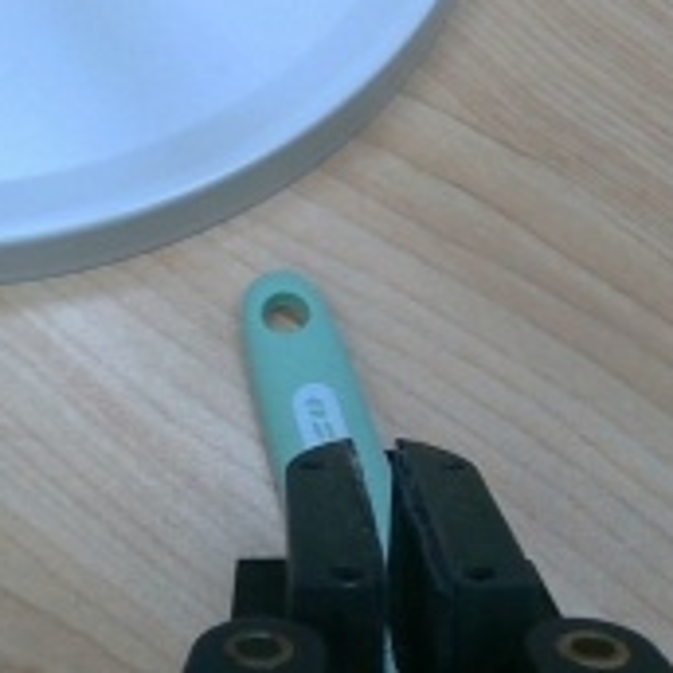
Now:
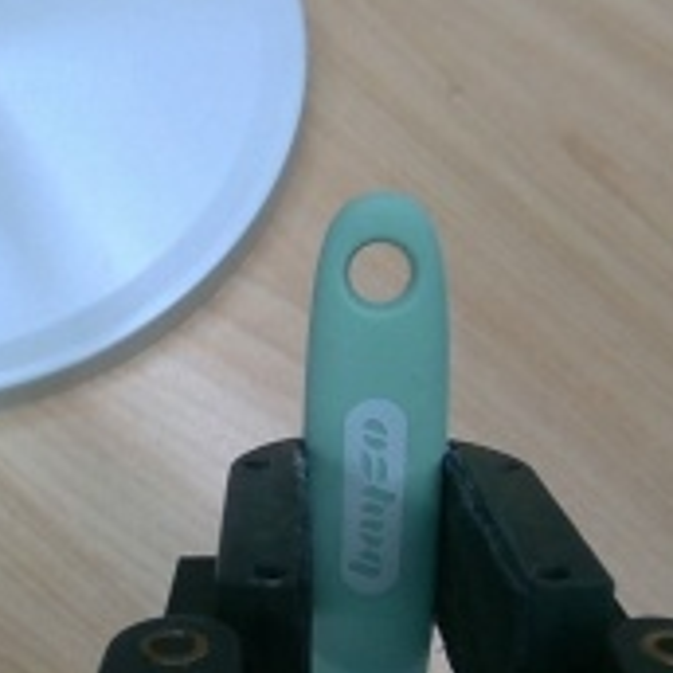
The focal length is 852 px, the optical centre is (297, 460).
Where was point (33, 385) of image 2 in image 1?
[120, 229]
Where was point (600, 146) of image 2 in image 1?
out of view
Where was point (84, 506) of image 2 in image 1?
[195, 408]
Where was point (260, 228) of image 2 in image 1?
[431, 32]
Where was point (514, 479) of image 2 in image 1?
on the gripper
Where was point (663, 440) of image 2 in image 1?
out of view
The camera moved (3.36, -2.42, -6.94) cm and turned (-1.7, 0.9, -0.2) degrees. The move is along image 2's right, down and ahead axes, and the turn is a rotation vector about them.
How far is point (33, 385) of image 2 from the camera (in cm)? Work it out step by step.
In image 1: (120, 229)
Lens distortion: small
With the camera's turn undone = (120, 229) rotated by (1.7, -0.9, 0.2) degrees = (105, 200)
Shift in y = 200 - 385 = -185 px
Pixels from centre = 200 - 460 = -260 px
Depth = (focal length · move down - pixels from centre · move ahead) / shift = (852 · (-2.42) - (-260) · (-6.94)) / (-185) = (-2061.84 - 1804.4) / (-185) = -3866.24 / (-185) = 20.9 cm
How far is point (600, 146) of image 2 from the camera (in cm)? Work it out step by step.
In image 1: out of view, so can't triangulate
Depth by eye ≈ 24.3 cm
